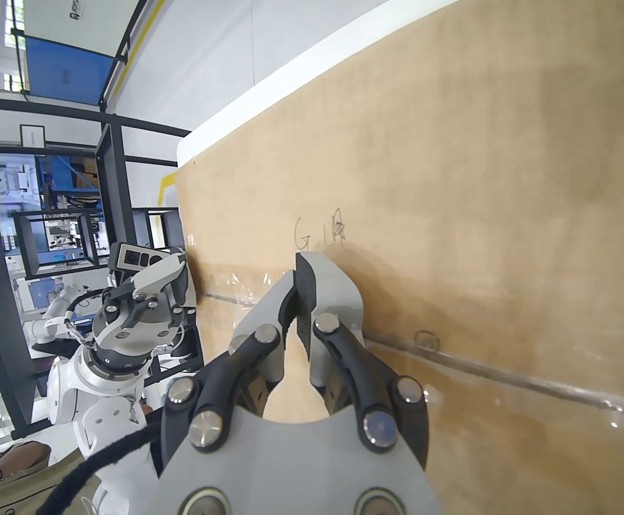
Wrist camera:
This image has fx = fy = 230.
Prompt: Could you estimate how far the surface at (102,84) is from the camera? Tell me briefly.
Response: Roughly 262.7 cm from the viewpoint.

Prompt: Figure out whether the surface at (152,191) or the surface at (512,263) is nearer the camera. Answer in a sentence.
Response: The surface at (512,263) sits closer.

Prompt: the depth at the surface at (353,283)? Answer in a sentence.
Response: It's 10.0 cm away.

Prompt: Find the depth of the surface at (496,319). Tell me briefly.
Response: 7.3 cm.

